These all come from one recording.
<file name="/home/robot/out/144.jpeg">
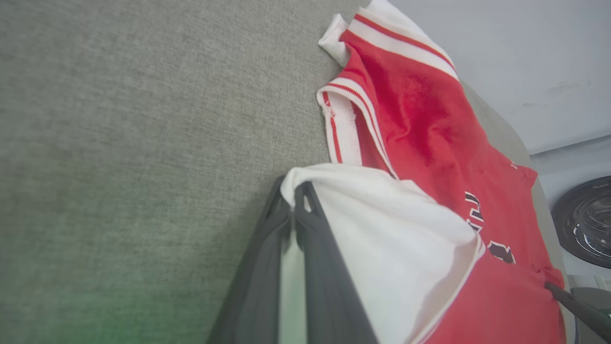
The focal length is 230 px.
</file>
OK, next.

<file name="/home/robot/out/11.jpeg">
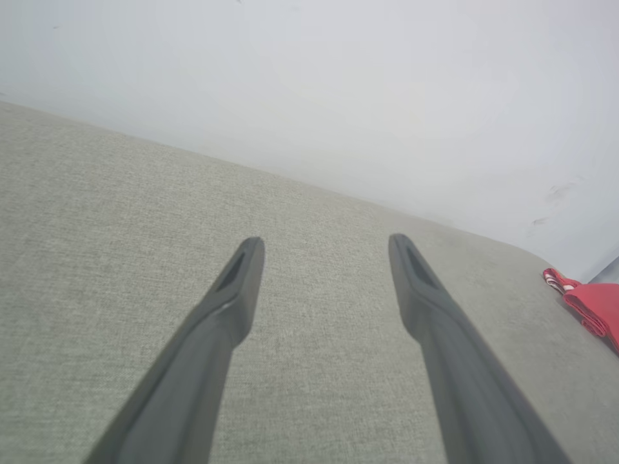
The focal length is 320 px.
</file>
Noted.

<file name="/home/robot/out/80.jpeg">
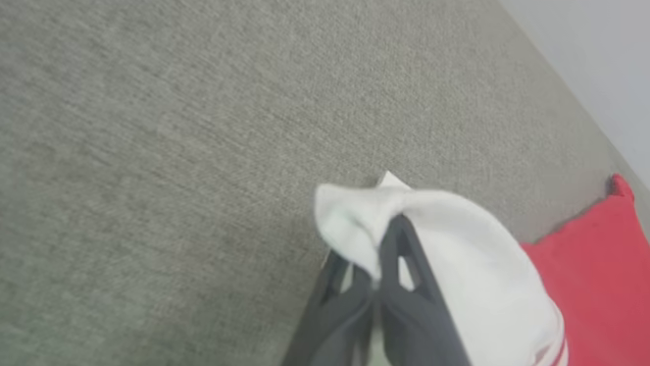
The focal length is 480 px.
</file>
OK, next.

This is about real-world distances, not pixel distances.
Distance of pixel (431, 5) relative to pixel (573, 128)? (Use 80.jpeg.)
17.0cm

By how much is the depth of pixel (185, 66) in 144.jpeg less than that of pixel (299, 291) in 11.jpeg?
13.8cm

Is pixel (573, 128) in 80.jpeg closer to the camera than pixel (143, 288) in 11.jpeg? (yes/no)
No

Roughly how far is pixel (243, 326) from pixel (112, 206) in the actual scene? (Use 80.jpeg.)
4.5cm

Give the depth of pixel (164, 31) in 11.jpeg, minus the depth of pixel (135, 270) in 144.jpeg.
35.5cm

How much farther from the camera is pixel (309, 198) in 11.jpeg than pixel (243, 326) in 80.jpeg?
25.4cm

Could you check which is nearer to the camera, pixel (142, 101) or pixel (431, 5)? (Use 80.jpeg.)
Pixel (142, 101)

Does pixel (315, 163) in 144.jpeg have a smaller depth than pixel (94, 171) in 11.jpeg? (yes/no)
Yes

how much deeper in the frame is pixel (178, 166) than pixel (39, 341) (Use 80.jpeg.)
3.0cm

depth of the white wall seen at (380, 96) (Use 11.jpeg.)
52.6cm

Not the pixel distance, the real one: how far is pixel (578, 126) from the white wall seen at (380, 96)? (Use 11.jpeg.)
49.8cm

